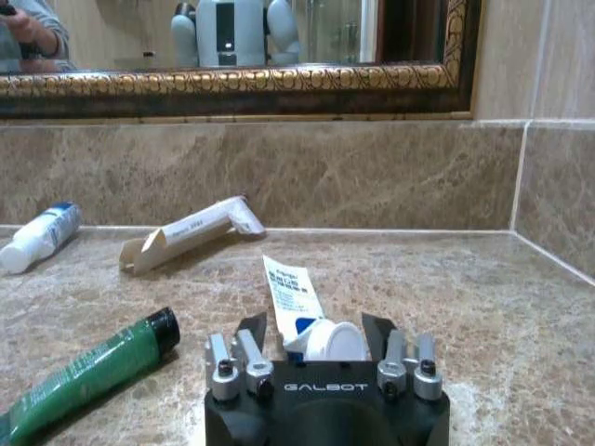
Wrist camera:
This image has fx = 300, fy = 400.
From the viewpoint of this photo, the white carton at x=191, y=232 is 35.9 centimetres away.
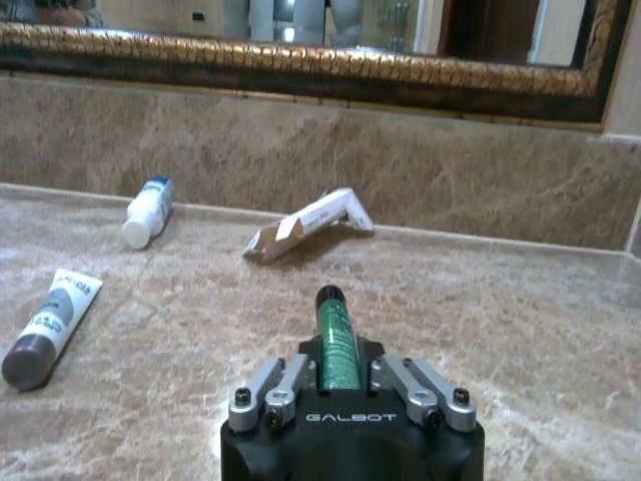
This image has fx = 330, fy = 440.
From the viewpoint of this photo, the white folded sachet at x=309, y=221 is 35.2 centimetres away.
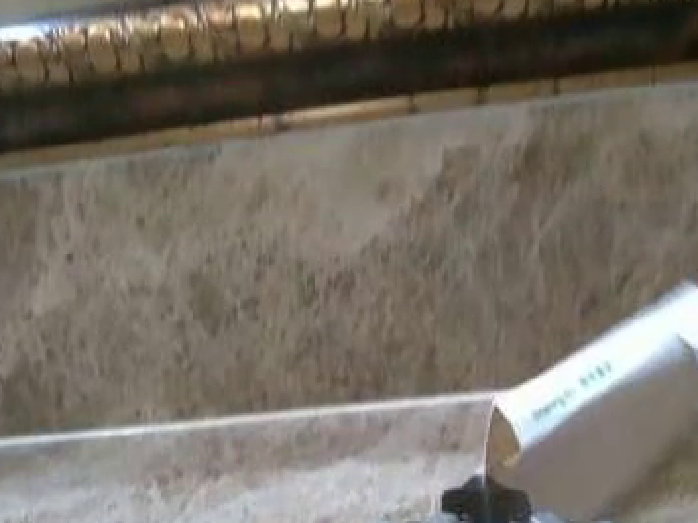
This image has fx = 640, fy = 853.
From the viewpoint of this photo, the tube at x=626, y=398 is 25.4 centimetres away.
